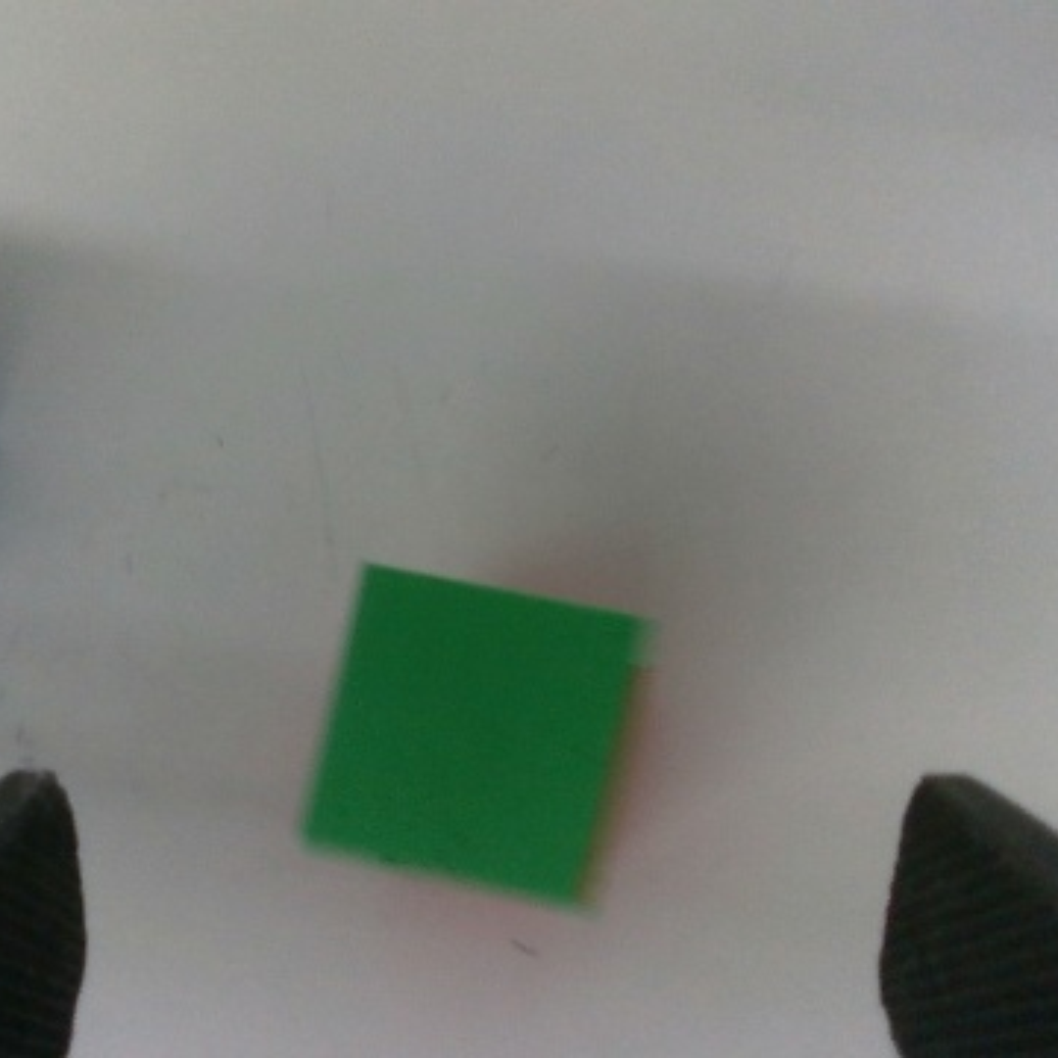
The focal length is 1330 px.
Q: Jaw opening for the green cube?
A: Around 4.7 cm
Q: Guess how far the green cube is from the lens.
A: Around 22.2 cm
